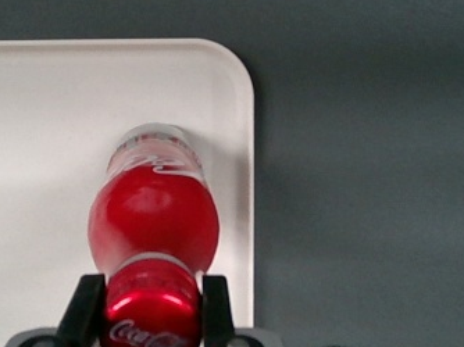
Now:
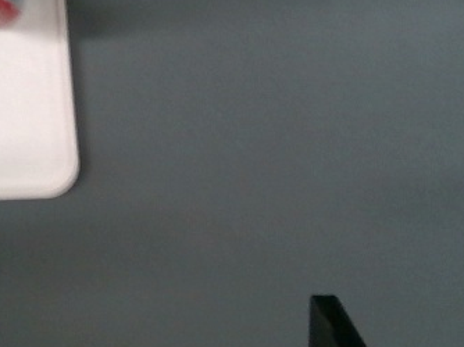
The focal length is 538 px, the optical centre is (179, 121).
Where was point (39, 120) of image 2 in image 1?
out of view
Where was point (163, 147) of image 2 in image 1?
out of view
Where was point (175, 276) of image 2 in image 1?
out of view
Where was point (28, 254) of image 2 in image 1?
out of view
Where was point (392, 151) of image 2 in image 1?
out of view
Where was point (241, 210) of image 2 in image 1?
out of view
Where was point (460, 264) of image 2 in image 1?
out of view
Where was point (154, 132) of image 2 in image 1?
out of view
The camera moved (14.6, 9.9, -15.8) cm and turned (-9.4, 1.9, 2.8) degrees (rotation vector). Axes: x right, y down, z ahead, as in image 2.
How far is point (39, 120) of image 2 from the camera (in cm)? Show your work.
Same point in image 1: out of view, so can't triangulate
Estimated depth ≈ 50.4 cm
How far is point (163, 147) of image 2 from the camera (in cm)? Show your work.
Same point in image 1: out of view, so can't triangulate
Estimated depth ≈ 51.0 cm
